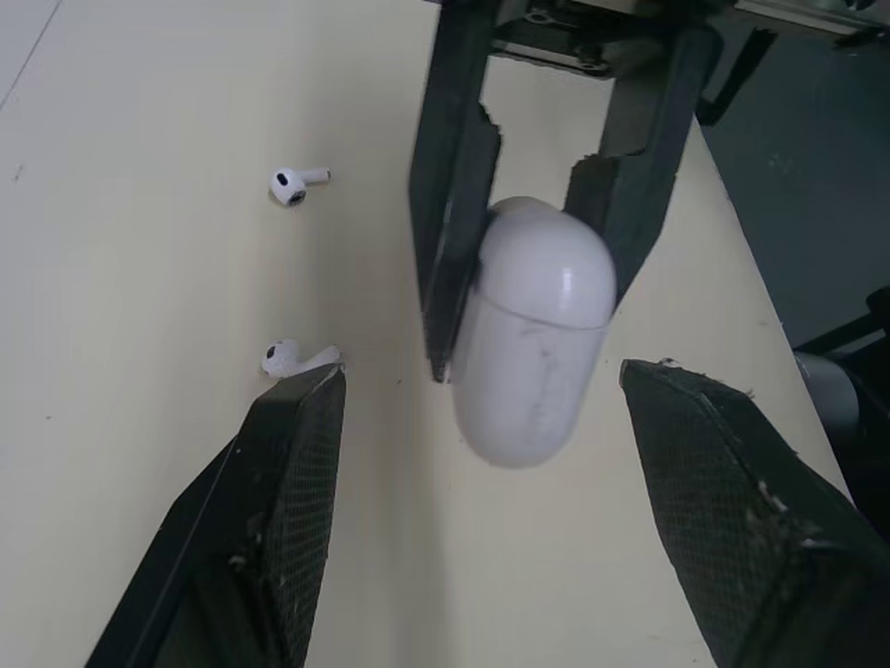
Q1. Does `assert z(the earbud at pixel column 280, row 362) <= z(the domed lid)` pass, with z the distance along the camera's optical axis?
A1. no

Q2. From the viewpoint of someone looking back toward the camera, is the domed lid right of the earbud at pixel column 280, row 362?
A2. no

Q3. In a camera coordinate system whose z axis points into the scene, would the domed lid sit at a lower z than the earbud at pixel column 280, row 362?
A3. yes

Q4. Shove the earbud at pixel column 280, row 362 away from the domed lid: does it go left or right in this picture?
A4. left

